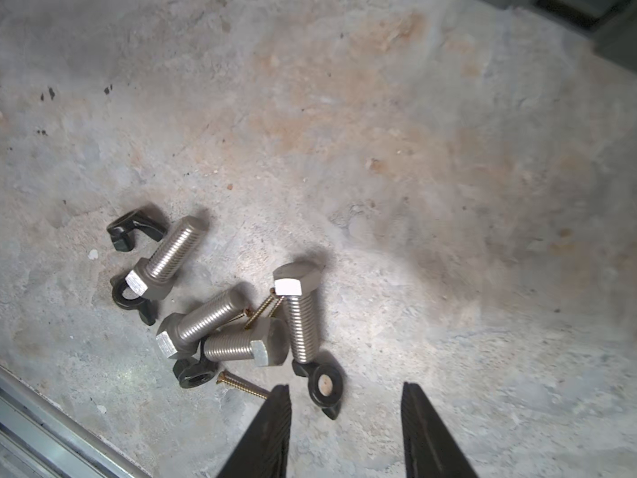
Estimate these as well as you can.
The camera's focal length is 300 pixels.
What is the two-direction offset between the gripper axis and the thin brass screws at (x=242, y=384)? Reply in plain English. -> To line the gripper up with the thin brass screws at (x=242, y=384) in its own frame, it should move 7 centimetres left and 8 centimetres down.
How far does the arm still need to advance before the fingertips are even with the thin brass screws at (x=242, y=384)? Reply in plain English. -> In the gripper's forward direction, the gap from the tips to the thin brass screws at (x=242, y=384) measures 7 centimetres.
